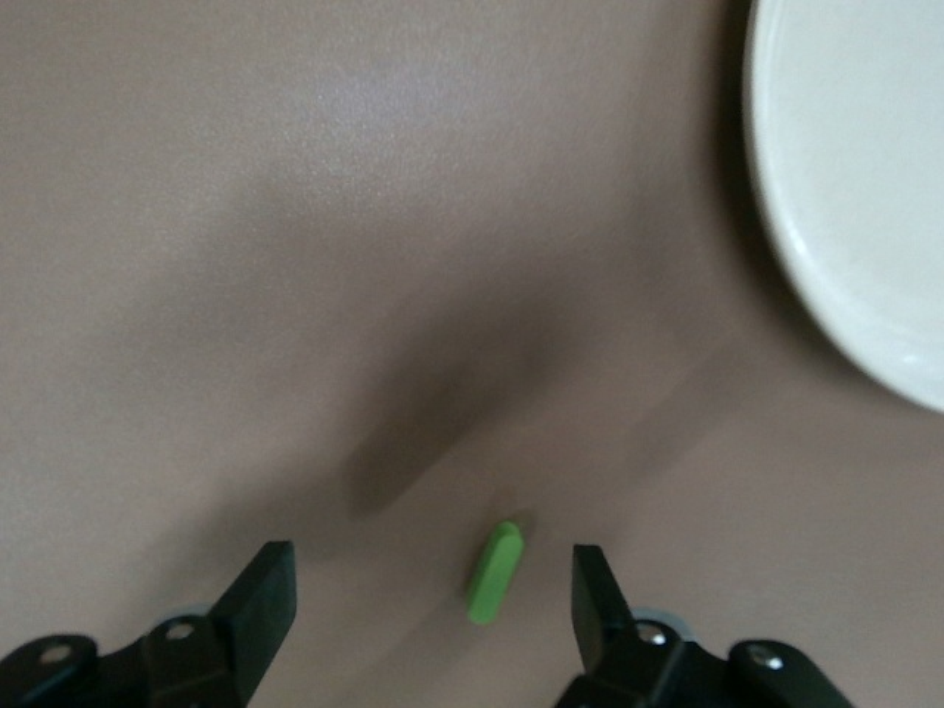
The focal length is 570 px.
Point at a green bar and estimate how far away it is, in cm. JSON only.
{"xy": [496, 571], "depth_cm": 17.6}
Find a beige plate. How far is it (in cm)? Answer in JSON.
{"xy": [870, 221], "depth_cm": 16.9}
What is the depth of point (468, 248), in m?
0.16
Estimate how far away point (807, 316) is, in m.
0.18
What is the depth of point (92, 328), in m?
0.15
